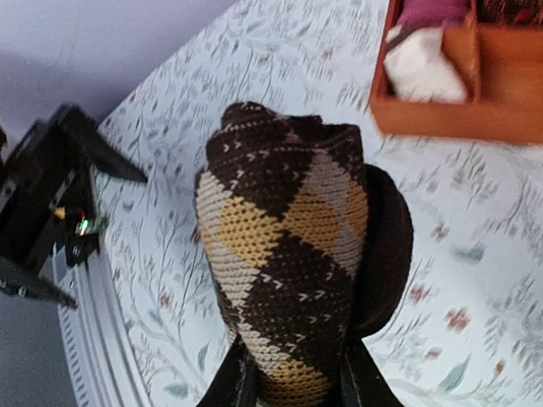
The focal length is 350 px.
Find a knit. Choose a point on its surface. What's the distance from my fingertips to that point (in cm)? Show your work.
Where the fingertips would meet: pixel (298, 340), depth ≈ 9.3 cm
Knit: pixel (282, 206), depth ≈ 7.4 cm
Ahead = object depth − fingertip depth = 7.4 − 9.3 = -1.9 cm
Right of the fingertips ≈ -0.4 cm
Down from the fingertips ≈ -4.3 cm
Straight-line distance = √(ahead² + right² + down²) = √((-1.9)² + (-0.4)² + (-4.3)²) = 4.7 cm
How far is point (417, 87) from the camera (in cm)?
26.6
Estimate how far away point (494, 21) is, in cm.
25.6
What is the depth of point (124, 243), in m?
0.385
